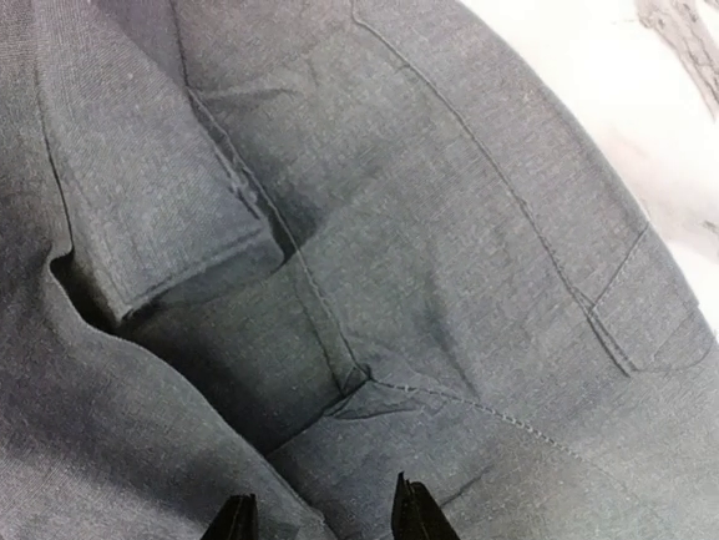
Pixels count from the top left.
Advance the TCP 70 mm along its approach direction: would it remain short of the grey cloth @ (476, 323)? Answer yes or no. no
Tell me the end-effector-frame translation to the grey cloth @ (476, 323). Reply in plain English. The TCP reaches the grey cloth @ (476, 323) after a tool-frame translation of 4.3 cm to the right, 3.4 cm up and 3.2 cm forward.
